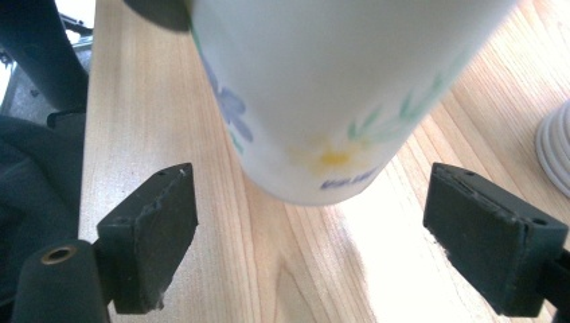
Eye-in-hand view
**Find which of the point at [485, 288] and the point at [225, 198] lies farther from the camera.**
point at [225, 198]

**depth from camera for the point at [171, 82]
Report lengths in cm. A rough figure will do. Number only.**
20

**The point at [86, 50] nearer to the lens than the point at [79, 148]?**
Nope

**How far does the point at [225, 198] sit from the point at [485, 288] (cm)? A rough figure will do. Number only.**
12

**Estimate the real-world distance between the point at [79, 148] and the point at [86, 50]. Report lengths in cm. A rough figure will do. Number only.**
97

